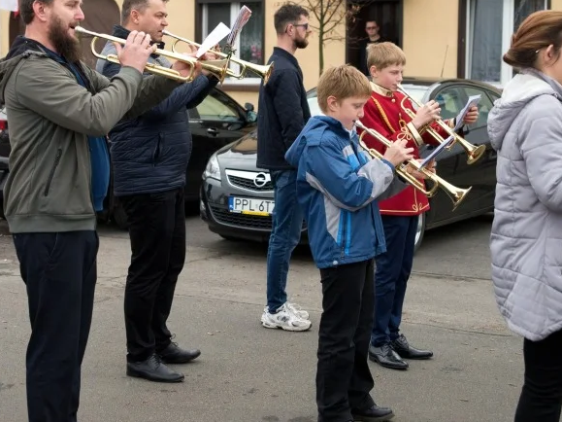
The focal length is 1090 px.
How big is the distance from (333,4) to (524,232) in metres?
13.5

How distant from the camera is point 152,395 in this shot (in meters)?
5.66

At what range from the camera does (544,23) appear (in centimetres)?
407

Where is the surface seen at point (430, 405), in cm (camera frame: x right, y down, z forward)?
(75, 98, 560)

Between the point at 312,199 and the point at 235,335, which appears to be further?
the point at 235,335

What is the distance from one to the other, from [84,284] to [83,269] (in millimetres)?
85

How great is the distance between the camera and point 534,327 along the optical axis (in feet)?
12.8

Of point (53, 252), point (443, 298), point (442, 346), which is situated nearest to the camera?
point (53, 252)

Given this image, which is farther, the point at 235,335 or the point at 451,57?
the point at 451,57

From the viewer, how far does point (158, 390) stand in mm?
5744

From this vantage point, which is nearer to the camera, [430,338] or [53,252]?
[53,252]

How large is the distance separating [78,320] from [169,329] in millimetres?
2699

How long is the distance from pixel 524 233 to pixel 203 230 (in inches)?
290

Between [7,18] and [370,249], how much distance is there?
17.2 metres

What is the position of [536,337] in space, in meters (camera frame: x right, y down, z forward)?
(0.89, 0.44, 3.91)

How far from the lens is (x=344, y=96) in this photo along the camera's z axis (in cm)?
501

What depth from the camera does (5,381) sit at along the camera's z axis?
5776 mm

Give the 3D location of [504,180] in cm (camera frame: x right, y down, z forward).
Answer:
(81, -11, 406)

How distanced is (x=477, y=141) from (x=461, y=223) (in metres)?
1.00

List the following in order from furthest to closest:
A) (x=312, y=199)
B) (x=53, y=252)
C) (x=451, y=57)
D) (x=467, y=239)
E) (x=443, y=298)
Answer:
(x=451, y=57) → (x=467, y=239) → (x=443, y=298) → (x=312, y=199) → (x=53, y=252)

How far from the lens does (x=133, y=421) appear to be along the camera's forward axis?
17.2ft

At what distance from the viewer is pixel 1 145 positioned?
1092 centimetres

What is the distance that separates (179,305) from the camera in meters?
7.67
